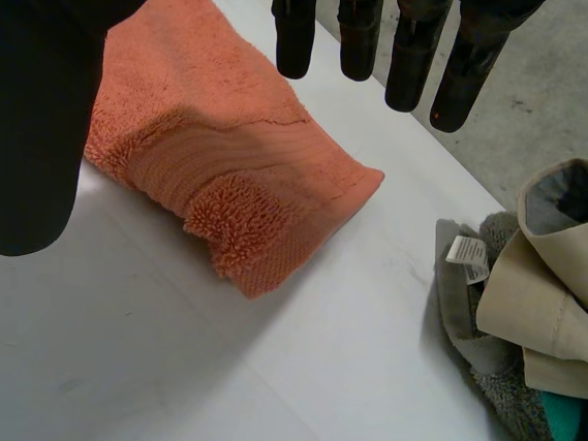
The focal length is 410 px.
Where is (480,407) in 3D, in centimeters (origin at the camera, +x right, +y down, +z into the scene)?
(10.4, 10.5, 22.9)

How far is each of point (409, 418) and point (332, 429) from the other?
0.051m

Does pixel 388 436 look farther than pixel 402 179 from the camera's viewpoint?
No

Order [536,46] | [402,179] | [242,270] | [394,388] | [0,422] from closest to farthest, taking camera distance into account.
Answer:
[0,422] → [242,270] → [394,388] → [402,179] → [536,46]

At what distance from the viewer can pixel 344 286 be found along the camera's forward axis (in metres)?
0.221

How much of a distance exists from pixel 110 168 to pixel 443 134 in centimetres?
54.8

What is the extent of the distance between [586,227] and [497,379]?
3.62 inches

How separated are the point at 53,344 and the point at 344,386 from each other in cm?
11.6

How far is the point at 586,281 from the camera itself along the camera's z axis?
0.178m

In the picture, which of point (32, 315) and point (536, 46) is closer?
point (32, 315)

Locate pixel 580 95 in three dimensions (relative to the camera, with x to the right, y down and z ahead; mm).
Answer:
(364, -159, 527)

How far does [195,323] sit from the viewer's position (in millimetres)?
149

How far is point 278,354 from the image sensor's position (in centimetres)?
16.4

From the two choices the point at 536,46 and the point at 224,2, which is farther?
the point at 536,46

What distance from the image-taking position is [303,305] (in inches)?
7.54

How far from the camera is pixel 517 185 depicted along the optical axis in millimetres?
595

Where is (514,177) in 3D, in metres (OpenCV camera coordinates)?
(0.316, -0.062, 0.593)

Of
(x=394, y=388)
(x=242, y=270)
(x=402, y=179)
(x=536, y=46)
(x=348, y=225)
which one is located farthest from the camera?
(x=536, y=46)

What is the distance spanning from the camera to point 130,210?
6.37 inches

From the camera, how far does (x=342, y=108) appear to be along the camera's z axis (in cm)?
40.9

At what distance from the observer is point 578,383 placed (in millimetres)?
182

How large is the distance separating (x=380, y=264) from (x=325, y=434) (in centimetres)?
12.6

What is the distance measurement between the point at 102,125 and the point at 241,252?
0.265 feet
